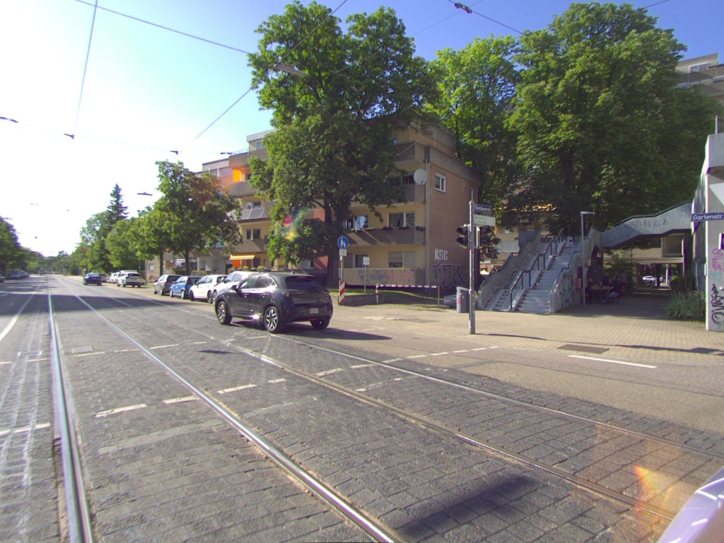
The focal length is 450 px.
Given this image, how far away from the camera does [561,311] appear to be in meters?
18.0

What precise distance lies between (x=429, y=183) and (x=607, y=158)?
17062mm

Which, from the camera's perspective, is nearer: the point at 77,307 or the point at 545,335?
the point at 545,335

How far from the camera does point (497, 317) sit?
15.7 meters

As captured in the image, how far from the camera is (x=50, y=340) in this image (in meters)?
9.15

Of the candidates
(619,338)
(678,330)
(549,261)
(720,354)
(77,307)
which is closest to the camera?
(720,354)

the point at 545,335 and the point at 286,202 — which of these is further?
the point at 286,202

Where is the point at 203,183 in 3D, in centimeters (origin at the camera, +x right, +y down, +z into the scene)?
(-1299, -695, 3643)

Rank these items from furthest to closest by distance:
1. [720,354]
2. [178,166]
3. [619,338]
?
[178,166] > [619,338] > [720,354]

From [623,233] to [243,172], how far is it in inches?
1346

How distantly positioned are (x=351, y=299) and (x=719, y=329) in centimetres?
1410

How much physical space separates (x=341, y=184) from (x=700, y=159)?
85.1 feet

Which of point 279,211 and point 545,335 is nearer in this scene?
point 545,335

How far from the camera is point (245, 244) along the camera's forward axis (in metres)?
43.2

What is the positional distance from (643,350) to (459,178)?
2667cm

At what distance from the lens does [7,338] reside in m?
9.38

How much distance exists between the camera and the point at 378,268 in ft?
103

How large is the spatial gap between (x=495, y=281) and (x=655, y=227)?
570 inches

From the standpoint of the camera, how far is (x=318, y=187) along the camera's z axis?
28.3m

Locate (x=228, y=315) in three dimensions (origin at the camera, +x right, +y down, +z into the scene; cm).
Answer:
(-389, 123, 1297)

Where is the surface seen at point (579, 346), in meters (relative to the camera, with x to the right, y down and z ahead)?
(4.80, 1.58, 10.06)

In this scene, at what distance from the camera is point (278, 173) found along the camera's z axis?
2569 cm

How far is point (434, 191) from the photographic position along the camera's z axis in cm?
3135
